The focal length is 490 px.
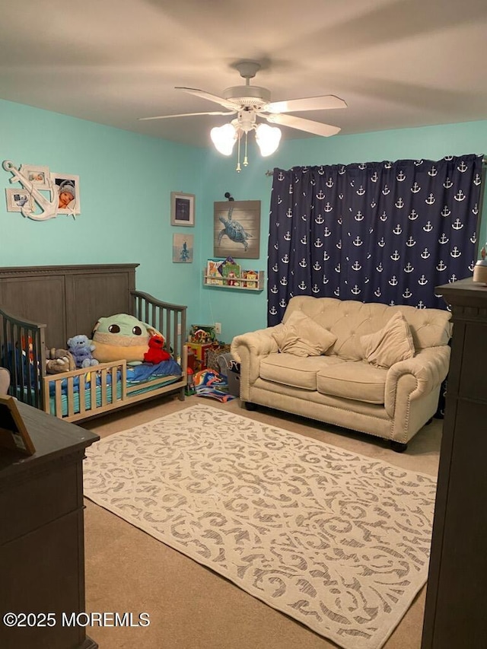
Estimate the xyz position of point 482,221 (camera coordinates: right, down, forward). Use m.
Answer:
(1.89, -0.82, 3.91)

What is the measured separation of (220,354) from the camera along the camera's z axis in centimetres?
495

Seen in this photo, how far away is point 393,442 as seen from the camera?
137 inches

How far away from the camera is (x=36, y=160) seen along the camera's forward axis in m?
3.85

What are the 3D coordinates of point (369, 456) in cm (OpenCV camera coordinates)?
(86, 90, 338)

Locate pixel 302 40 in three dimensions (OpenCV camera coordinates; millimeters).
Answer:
(277, -1333, 2320)

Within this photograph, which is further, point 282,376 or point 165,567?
point 282,376

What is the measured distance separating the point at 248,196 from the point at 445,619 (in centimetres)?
430

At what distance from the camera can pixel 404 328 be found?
3756 millimetres

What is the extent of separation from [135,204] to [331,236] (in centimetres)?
187

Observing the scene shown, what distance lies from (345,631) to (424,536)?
0.81 metres

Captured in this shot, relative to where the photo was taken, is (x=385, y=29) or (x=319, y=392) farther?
(x=319, y=392)

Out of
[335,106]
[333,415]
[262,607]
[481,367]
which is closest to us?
[481,367]

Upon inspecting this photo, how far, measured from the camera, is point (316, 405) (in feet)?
12.4

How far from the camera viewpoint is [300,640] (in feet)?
5.97

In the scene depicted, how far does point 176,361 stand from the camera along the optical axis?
438cm

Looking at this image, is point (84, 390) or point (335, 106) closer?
point (335, 106)

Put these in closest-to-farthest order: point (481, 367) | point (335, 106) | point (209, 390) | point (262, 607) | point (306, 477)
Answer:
1. point (481, 367)
2. point (262, 607)
3. point (335, 106)
4. point (306, 477)
5. point (209, 390)

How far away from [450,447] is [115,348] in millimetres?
3064

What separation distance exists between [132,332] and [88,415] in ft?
2.75

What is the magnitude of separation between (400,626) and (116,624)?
109cm

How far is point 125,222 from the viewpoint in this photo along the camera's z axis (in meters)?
4.64

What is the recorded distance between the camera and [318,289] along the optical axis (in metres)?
4.69
